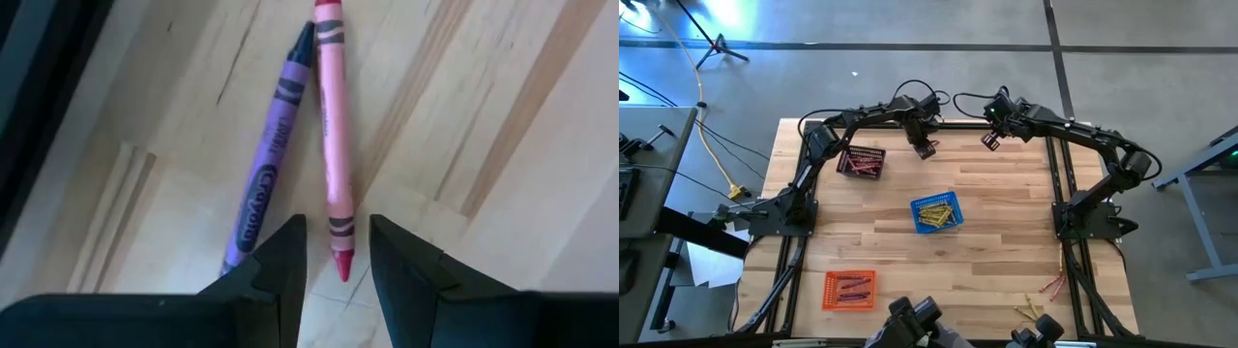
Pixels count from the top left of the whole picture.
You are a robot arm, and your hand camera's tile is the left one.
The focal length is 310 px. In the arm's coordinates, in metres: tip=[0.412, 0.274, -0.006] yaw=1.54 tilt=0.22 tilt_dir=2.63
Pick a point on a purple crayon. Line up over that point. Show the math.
Purple crayon: at (266, 165)
Where the gripper would land: (340, 231)
Gap right in the picture ≈ -0.025 m
Gap up in the picture ≈ 0.024 m
Picture right, in the arm's axes = (cos(yaw), sin(yaw)) = (cos(1.54), sin(1.54)) = (0.031, 1.000)
Picture up, in the arm's axes = (-sin(yaw), cos(yaw)) = (-1.000, 0.031)
Move = gap right · picture right + gap up · picture up = -0.025 · (0.031, 1.000) + 0.024 · (-1.000, 0.031) = (-0.025, -0.024) m
New position = tip + move = (0.412, 0.274) + (-0.025, -0.024) = (0.387, 0.250) m
Distance to move = √((-0.025)² + (-0.024)²) = 0.035 m
Already lined up (within 0.02 m)? 0.035 ≥ 0.02, so no
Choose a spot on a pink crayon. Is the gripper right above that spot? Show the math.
Pink crayon: at (333, 135)
Where the gripper would land: (340, 231)
Gap right in the picture ≈ -0.004 m
Gap up in the picture ≈ 0.033 m
Picture right, in the arm's axes = (cos(yaw), sin(yaw)) = (cos(1.54), sin(1.54)) = (0.031, 1.000)
Picture up, in the arm's axes = (-sin(yaw), cos(yaw)) = (-1.000, 0.031)
Move = gap right · picture right + gap up · picture up = -0.004 · (0.031, 1.000) + 0.033 · (-1.000, 0.031) = (-0.033, -0.003) m
New position = tip + move = (0.412, 0.274) + (-0.033, -0.003) = (0.379, 0.271) m
Distance to move = √((-0.033)² + (-0.003)²) = 0.033 m
Lined up (within 0.02 m)? 0.033 ≥ 0.02, so no
